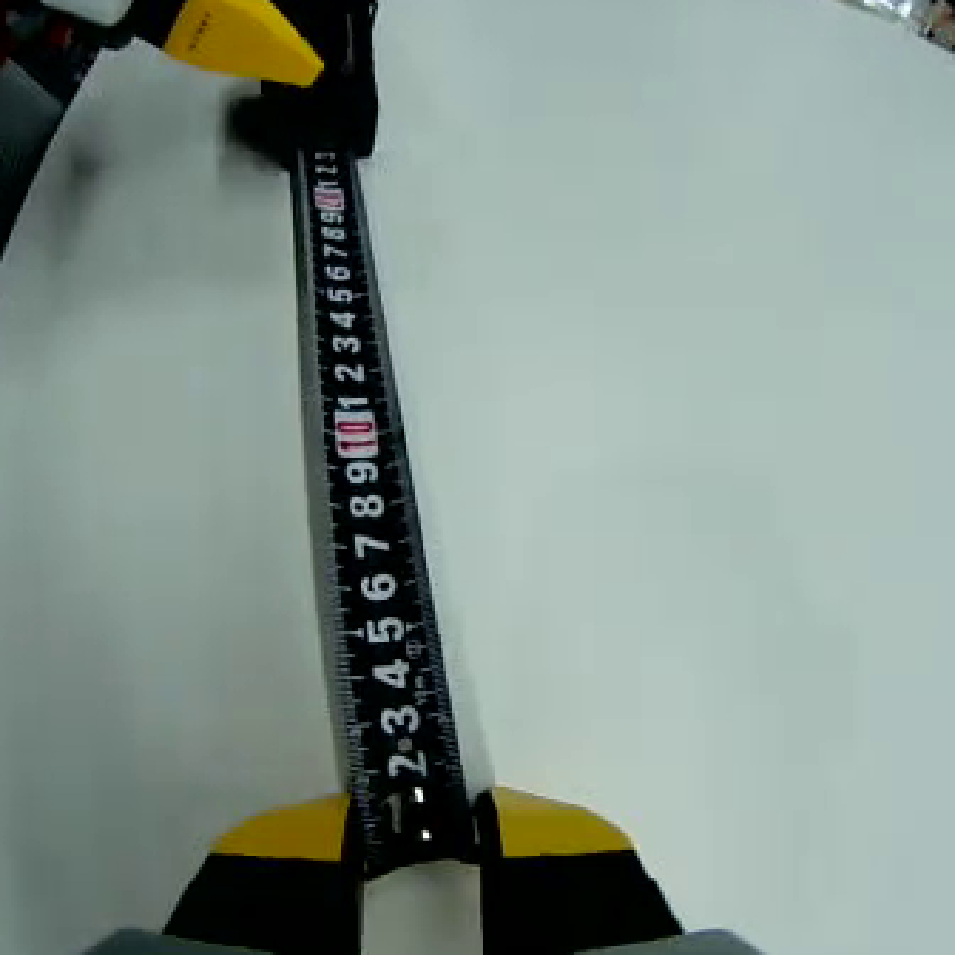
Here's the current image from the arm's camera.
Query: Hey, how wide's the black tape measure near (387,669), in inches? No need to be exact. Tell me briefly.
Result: About 1 inch.
